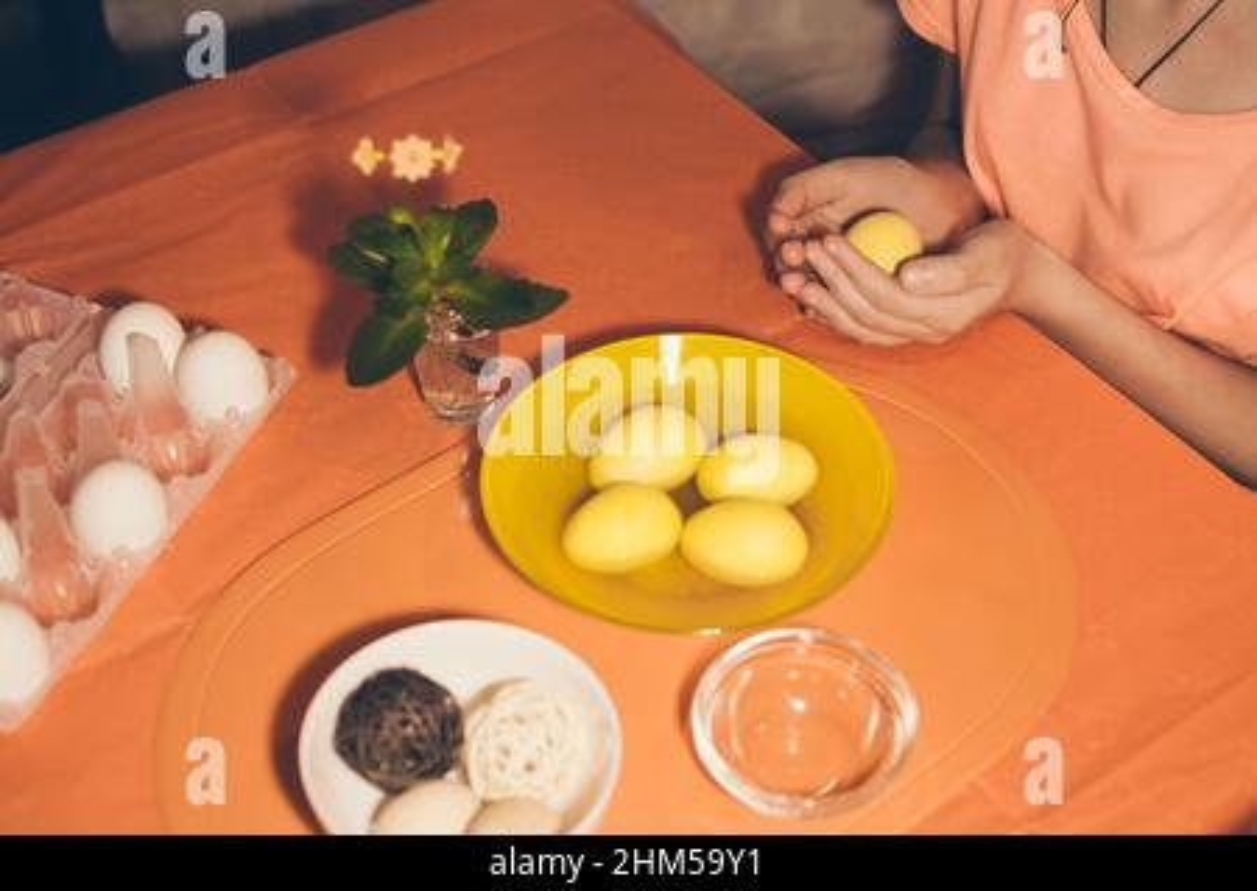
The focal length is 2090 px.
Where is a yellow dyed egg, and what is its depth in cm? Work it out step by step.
Pixel: (744, 543)
Edges: (682, 537), (805, 548)
Size in pixels = sqrt((805 - 682)^2 + (548 - 537)^2) = 123 px
True size: about 5.7 cm
Depth = focal length * true size / size in pixels = 2090 * 5.7 / 123 = 96.9 cm
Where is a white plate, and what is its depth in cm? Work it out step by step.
Pixel: (465, 680)
Edges: (303, 730), (607, 694)
Size in pixels = sqrt((607 - 303)^2 + (730 - 694)^2) = 306 px
True size: about 13.7 cm
Depth = focal length * true size / size in pixels = 2090 * 13.7 / 306 = 93.6 cm
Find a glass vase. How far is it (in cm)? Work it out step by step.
Pixel: (453, 367)
Edges: (445, 305), (462, 423)
Size in pixels = sqrt((462 - 445)^2 + (423 - 305)^2) = 119 px
True size: about 6.0 cm
Depth = focal length * true size / size in pixels = 2090 * 6.0 / 119 = 105.4 cm
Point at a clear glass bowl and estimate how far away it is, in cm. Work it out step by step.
Pixel: (803, 722)
Edges: (691, 719), (914, 724)
Size in pixels = sqrt((914 - 691)^2 + (724 - 719)^2) = 223 px
True size: about 10.1 cm
Depth = focal length * true size / size in pixels = 2090 * 10.1 / 223 = 94.7 cm
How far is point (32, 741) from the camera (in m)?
0.94
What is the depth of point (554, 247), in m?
1.16
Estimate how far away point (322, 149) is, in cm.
121.5
